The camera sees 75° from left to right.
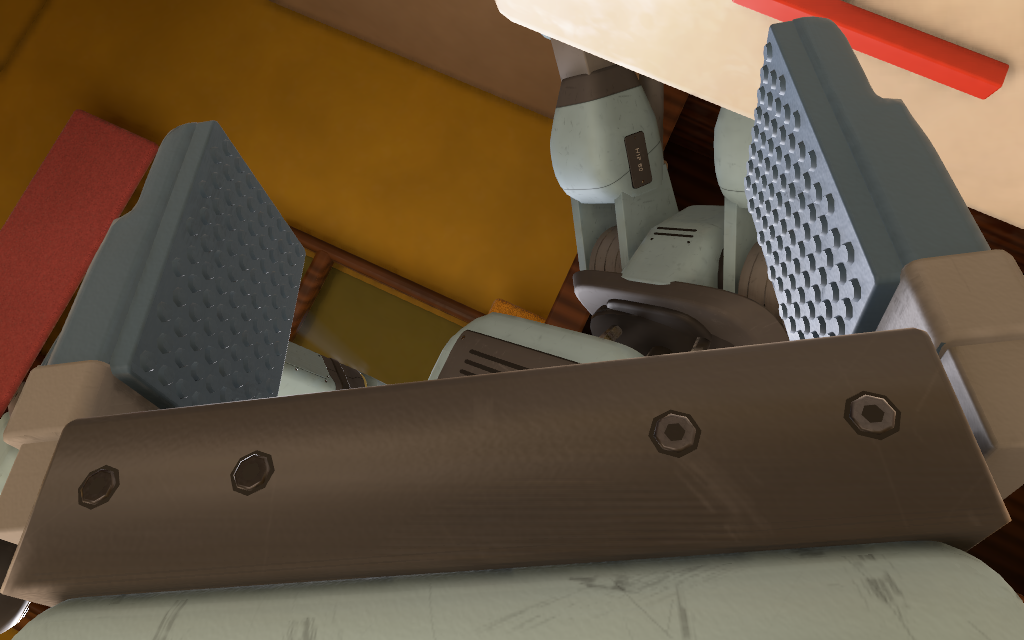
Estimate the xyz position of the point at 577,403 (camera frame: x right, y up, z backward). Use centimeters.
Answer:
(0.7, -0.8, -6.7)

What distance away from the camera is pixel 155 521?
0.223ft

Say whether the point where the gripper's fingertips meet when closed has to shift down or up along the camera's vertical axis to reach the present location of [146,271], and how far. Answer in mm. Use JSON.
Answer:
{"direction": "down", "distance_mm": 24}

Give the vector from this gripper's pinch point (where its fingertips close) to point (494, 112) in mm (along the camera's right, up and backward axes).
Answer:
(-62, 741, -2339)

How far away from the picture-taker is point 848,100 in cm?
9.2

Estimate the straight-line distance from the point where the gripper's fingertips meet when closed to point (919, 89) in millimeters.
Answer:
482

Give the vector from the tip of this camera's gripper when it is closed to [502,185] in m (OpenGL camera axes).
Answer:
(-0.032, 0.458, -2.287)

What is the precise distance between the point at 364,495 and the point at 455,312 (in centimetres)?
217.6

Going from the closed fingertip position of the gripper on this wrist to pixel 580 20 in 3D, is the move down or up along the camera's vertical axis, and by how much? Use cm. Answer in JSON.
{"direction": "up", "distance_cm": 23.0}

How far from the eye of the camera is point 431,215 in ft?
7.872

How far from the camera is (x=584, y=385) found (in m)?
0.068

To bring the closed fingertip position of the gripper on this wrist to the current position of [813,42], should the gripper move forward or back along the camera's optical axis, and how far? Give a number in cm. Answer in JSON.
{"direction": "back", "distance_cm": 2.8}

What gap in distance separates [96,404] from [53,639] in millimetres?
33

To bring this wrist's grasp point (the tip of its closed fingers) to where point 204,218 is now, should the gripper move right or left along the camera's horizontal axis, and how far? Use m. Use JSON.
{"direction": "left", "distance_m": 0.049}

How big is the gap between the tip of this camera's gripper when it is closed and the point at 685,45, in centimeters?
48.7

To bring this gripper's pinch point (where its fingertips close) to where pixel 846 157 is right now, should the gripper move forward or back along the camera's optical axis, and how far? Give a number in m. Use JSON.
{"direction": "back", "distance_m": 0.040}

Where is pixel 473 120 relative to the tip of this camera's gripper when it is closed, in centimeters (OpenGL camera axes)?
(-14.0, 71.0, -233.5)

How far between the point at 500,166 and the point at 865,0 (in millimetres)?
2047

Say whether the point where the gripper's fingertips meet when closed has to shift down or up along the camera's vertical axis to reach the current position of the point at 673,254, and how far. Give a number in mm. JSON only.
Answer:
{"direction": "up", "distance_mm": 64}

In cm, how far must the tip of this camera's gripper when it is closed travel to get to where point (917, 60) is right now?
42.9
